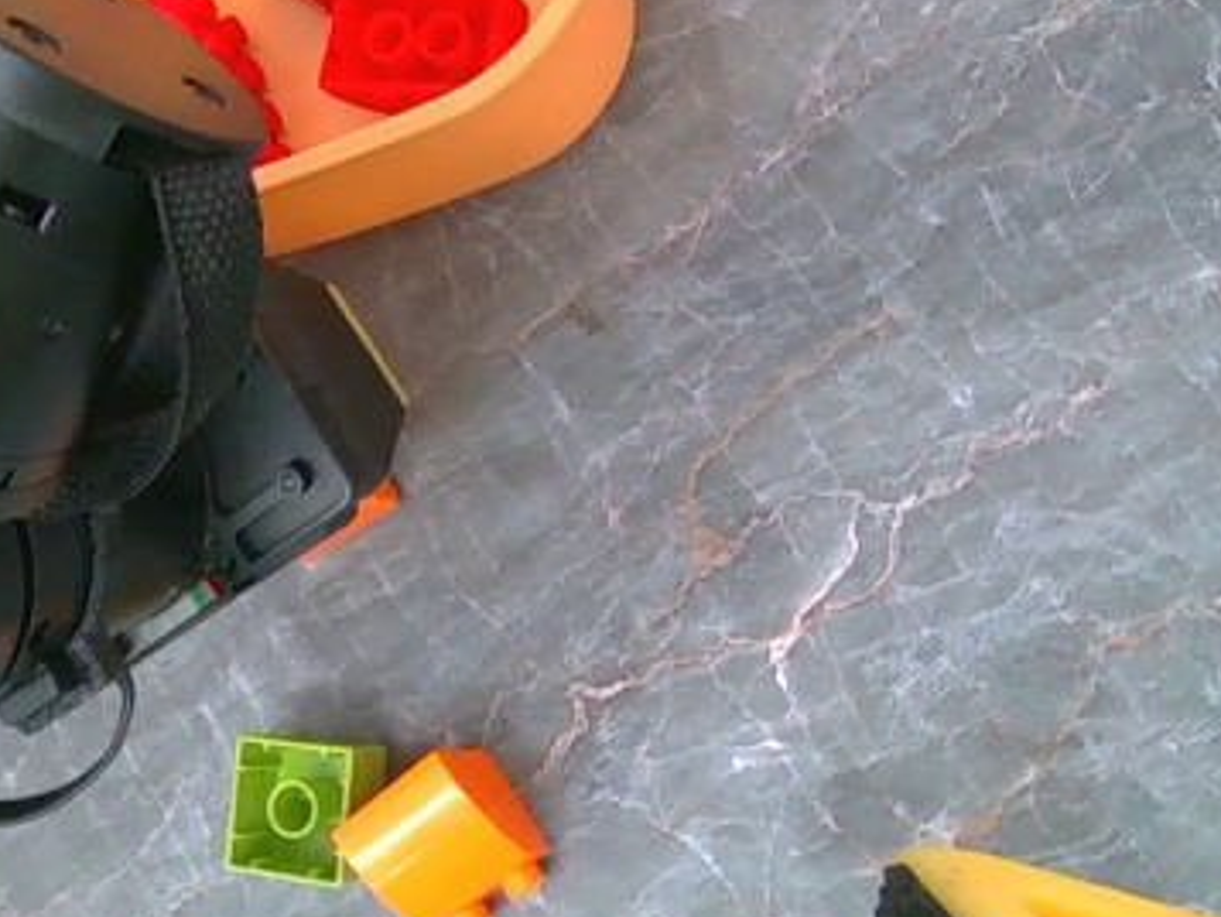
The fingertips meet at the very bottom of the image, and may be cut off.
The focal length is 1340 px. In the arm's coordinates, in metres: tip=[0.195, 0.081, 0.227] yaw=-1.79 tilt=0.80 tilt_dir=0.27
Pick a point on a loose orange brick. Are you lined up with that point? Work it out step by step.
Loose orange brick: at (446, 836)
Where the gripper would land if lowered straight down: (858, 780)
Gap right in the image ~ -0.083 m
Gap up in the image ~ -0.012 m
Image right, in the arm's axes = (cos(yaw), sin(yaw)) = (cos(-1.79), sin(-1.79)) = (-0.217, -0.976)
Image up, in the arm's axes = (-sin(yaw), cos(yaw)) = (0.976, -0.217)
Move = gap right * image right + gap up * image up = -0.083 * (-0.217, -0.976) + (-0.012) * (0.976, -0.217) = (0.006, 0.084) m
Goal = tip + move = (0.195, 0.081) + (0.006, 0.084) = (0.201, 0.165) m
Length of the move = sqrt(0.006**2 + 0.084**2) = 0.084 m
Lined up (within 0.02 m)? 0.084 >= 0.02, so no
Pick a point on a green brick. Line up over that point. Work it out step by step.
Green brick: at (299, 805)
Where the gripper would land if lowered straight down: (858, 780)
Gap right in the image ~ -0.128 m
Gap up in the image ~ -0.007 m
Image right, in the arm's axes = (cos(yaw), sin(yaw)) = (cos(-1.79), sin(-1.79)) = (-0.217, -0.976)
Image up, in the arm's axes = (-sin(yaw), cos(yaw)) = (0.976, -0.217)
Move = gap right * image right + gap up * image up = -0.128 * (-0.217, -0.976) + (-0.007) * (0.976, -0.217) = (0.021, 0.126) m
Goal = tip + move = (0.195, 0.081) + (0.021, 0.126) = (0.216, 0.207) m
Length of the move = sqrt(0.021**2 + 0.126**2) = 0.128 m
Lined up already (within 0.02 m)? 0.128 >= 0.02, so no
